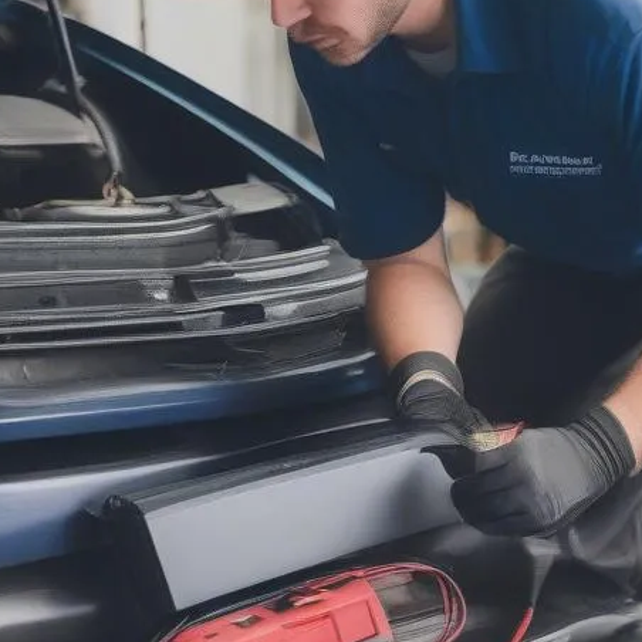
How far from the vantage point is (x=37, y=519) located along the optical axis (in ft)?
4.16

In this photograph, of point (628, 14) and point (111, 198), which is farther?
point (111, 198)

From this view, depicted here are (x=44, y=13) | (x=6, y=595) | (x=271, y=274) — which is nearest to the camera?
(x=6, y=595)

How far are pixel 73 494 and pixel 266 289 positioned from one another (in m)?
0.38

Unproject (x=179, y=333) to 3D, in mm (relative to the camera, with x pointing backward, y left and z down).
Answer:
(-1476, 141, 12)

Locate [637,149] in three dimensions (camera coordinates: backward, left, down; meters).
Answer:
(-1.48, -0.31, -0.17)

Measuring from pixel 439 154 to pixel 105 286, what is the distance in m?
0.46

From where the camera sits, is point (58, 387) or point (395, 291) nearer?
point (58, 387)

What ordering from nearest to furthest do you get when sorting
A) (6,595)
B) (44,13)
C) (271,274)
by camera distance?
(6,595)
(271,274)
(44,13)

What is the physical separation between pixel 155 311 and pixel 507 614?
1.77 feet

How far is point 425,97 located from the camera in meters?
1.69

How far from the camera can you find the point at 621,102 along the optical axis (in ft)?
4.80

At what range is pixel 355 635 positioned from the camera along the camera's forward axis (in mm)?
1427

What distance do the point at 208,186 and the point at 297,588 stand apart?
2.30 ft

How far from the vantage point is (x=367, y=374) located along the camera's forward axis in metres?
1.65

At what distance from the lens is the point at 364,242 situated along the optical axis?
5.96 ft

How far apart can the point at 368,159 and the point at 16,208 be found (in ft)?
1.38

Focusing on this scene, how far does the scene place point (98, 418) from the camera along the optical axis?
4.43ft

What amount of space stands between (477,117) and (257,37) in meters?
5.96

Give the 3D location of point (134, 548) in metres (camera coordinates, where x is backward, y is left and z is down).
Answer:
(-1.28, 0.16, 0.20)

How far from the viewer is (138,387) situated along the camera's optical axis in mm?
1400

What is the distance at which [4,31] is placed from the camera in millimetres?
1999

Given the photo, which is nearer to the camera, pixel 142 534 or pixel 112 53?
pixel 142 534
